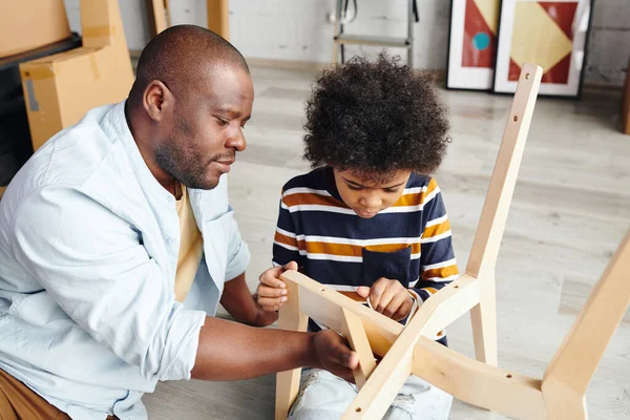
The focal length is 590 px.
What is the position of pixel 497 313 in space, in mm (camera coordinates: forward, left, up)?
(1472, -452, -257)

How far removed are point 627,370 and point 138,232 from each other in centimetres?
107

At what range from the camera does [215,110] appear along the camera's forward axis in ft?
2.95

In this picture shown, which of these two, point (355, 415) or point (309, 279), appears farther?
point (309, 279)

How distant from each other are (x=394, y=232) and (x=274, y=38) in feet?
9.36

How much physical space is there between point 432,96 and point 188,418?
2.64 ft

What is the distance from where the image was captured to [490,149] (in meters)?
2.42

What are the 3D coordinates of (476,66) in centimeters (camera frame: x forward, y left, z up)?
(306, -83, 74)

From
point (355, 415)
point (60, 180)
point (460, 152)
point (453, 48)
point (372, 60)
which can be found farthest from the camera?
point (453, 48)

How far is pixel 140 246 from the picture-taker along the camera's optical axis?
90cm

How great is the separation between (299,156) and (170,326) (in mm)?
1644

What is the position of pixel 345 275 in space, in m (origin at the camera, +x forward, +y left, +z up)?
(1.03, -0.05, -0.11)

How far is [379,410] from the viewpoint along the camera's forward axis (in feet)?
2.13

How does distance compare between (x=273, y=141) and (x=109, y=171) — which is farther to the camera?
(x=273, y=141)

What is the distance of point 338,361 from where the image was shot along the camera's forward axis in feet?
2.48

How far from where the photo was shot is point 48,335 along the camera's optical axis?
3.12ft

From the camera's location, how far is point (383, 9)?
3.26 metres

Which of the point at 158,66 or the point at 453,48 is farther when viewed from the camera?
the point at 453,48

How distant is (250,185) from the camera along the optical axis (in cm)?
219

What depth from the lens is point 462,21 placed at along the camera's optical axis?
3.01m

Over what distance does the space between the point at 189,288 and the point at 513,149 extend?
2.30 feet

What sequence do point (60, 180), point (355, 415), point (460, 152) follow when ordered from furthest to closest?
1. point (460, 152)
2. point (60, 180)
3. point (355, 415)

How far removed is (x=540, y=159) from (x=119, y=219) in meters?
1.86
